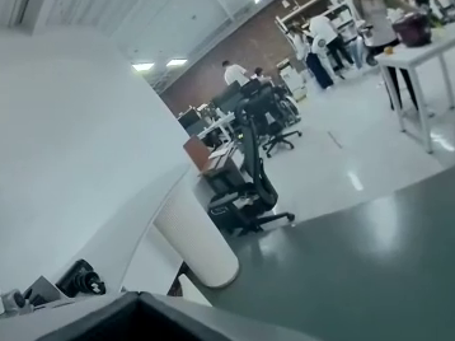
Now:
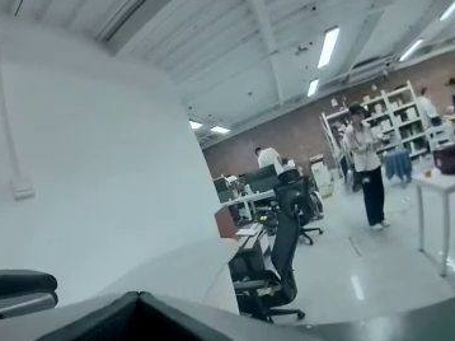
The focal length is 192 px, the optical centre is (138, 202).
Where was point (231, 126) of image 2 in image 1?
[188, 55]
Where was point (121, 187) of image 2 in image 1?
[75, 151]
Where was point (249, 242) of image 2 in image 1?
[221, 161]
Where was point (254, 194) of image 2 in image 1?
[227, 115]
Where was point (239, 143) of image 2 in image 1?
[202, 69]
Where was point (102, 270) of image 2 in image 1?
[80, 227]
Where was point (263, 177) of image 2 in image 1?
[230, 96]
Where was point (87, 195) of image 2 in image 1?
[45, 169]
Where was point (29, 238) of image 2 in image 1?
[8, 222]
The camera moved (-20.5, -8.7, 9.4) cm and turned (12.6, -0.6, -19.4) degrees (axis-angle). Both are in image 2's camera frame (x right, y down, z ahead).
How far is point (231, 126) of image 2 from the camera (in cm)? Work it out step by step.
Same point in image 1: (188, 55)
Lens distortion: too large to triangulate
Estimated depth ≈ 517.7 cm
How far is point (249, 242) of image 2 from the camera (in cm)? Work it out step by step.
Same point in image 1: (221, 161)
Lens distortion: too large to triangulate
Estimated depth ≈ 158.5 cm
